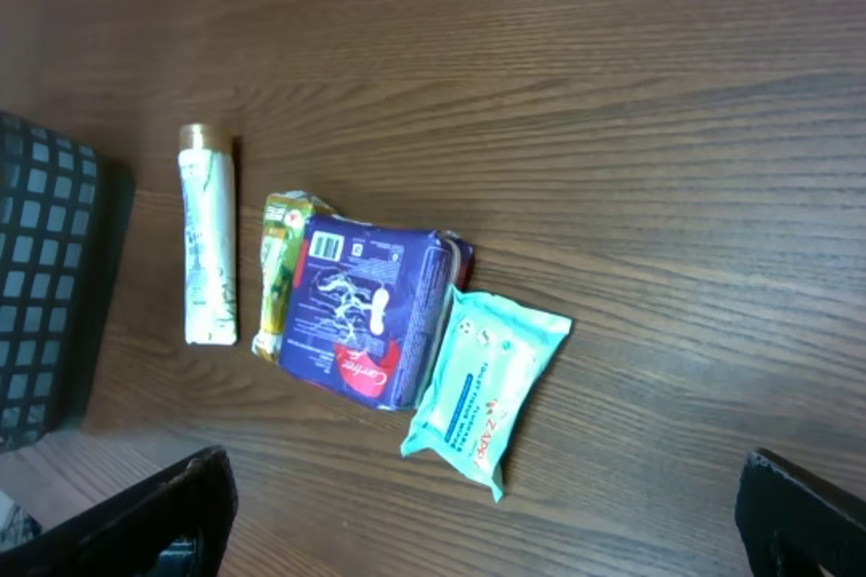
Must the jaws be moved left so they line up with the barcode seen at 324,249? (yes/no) yes
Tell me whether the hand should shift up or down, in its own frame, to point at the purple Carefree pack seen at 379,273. down
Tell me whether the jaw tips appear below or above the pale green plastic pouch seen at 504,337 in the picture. below
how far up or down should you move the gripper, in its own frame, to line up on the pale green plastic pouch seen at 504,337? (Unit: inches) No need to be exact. 4 in down
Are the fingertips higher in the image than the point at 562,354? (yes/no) no
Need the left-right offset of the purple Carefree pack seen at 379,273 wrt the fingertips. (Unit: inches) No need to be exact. 3 in to the left
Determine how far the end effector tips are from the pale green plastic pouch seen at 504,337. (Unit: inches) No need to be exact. ~10 in
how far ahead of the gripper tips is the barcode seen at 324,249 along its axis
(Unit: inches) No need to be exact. ~11 in
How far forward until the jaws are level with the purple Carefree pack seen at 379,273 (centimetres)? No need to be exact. ~25 cm
